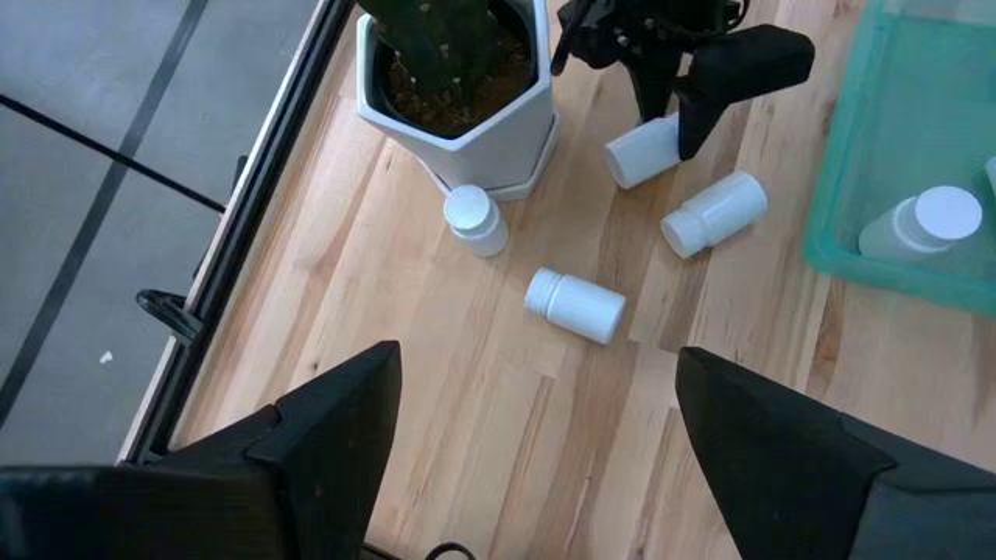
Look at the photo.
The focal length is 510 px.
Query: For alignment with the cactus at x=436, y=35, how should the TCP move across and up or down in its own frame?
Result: 5 cm to the left, 9 cm up
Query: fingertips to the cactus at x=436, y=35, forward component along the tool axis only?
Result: ~21 cm
